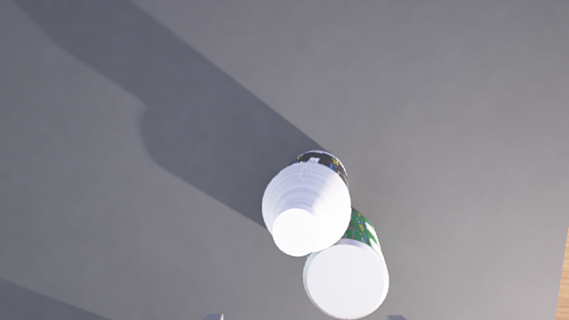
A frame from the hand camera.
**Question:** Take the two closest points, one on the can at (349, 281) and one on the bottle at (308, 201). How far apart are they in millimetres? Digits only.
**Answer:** 4

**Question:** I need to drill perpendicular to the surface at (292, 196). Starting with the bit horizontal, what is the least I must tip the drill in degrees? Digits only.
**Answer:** 30

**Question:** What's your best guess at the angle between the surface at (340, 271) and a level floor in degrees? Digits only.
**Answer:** 0

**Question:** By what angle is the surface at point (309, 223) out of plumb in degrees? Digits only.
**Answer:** 90

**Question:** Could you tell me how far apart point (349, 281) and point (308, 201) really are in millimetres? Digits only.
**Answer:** 107

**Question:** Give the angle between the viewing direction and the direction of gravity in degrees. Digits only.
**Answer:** 11

